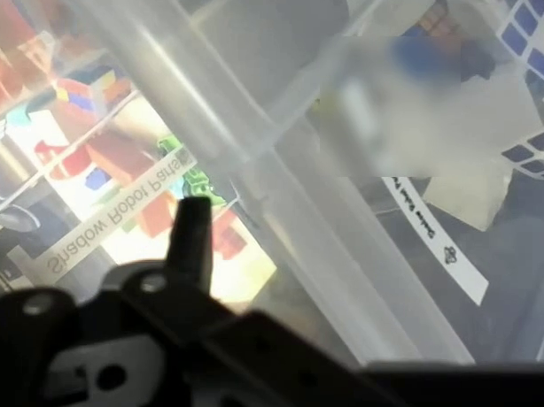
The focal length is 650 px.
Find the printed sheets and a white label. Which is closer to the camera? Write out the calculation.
Printed sheets: at (524, 34), depth ≈ 34.0 cm
White label: at (445, 246), depth ≈ 23.2 cm
Compare the depths: 23.2 < 34.0
Closer: white label
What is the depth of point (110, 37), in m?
0.137
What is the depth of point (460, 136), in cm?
26.8
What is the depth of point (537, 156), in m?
0.302
